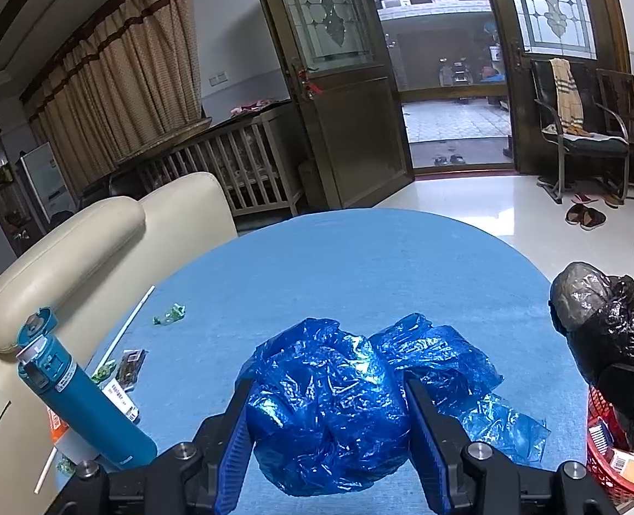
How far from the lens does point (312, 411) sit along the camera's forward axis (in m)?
0.09

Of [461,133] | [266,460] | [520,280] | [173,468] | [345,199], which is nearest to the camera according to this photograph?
[173,468]

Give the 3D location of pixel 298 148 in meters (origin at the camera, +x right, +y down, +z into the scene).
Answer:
(-0.138, -0.813, 2.398)

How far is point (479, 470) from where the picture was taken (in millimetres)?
58

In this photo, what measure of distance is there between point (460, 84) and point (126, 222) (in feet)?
8.99

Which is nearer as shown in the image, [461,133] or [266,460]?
[266,460]

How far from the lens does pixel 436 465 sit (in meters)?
0.07

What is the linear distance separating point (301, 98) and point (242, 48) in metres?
1.23

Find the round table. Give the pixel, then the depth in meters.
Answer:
(356,276), 0.579 meters

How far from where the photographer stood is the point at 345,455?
3.29 inches

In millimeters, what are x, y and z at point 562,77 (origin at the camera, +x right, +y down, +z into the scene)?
(1775, -1431, 1726)

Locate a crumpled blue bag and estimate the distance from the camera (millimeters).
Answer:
(328, 407), 90 millimeters

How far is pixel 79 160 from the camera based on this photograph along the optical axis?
3249mm

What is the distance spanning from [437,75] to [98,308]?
287.1 centimetres

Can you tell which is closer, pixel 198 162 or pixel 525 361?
pixel 525 361

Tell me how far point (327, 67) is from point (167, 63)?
69.38 inches

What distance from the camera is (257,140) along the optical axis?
2161mm

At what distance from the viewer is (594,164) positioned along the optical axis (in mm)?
2039

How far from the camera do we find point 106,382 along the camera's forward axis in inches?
19.65
